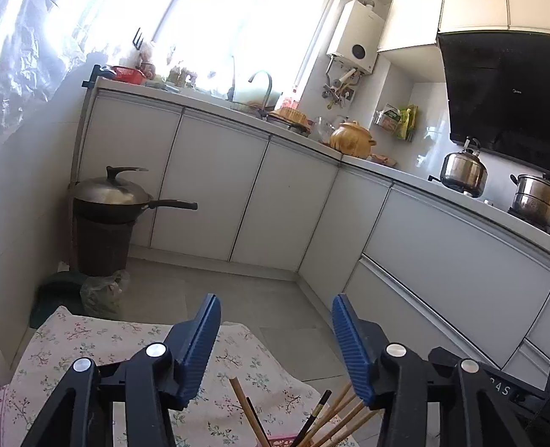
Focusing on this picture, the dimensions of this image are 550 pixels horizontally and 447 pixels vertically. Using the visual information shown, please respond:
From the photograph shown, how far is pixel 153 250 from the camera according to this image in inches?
45.41

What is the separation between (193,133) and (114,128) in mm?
350

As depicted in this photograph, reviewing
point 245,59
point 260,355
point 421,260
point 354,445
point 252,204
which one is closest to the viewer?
point 354,445

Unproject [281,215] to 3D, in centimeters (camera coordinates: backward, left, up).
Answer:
(-131.2, -3.1, 4.3)

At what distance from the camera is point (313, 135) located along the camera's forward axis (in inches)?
63.82

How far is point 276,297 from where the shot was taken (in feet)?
4.282

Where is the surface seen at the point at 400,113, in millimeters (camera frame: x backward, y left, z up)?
(-1480, -822, 732)

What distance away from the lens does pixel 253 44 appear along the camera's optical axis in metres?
1.516

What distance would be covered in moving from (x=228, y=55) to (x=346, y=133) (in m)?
0.994

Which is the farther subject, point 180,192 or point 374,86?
point 374,86

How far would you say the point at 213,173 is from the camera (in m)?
1.119

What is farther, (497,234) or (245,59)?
(245,59)

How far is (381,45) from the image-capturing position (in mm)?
1335

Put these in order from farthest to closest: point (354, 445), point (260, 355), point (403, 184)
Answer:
1. point (403, 184)
2. point (260, 355)
3. point (354, 445)

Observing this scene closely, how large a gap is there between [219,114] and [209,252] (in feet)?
2.146

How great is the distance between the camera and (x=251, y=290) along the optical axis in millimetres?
1294

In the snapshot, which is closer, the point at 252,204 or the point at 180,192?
the point at 180,192

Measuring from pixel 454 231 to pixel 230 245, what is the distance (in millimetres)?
993

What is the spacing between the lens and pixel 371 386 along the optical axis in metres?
0.066

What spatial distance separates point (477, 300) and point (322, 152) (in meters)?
0.949

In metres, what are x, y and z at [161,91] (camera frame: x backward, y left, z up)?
(-0.896, 0.459, 0.543)

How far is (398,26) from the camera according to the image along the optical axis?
3.905 ft

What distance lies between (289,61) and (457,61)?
114.9 cm
